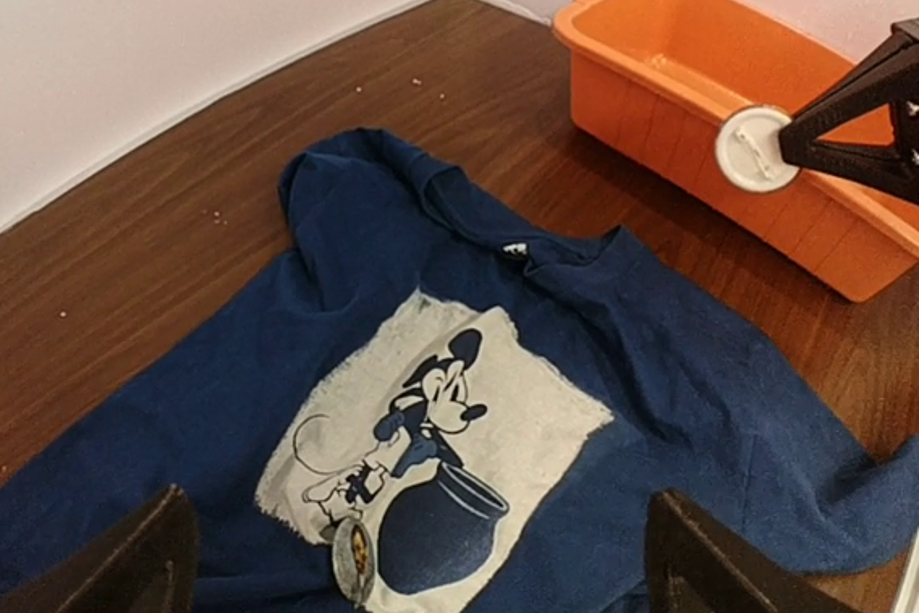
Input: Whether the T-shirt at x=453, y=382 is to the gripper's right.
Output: Yes
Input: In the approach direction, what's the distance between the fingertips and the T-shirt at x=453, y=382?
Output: 18.2 cm
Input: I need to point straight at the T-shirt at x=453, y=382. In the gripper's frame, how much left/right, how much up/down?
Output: 1.9 cm right / 11.0 cm down
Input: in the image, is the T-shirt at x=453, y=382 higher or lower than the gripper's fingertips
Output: Higher
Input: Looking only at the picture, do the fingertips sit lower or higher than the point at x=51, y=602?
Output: Higher
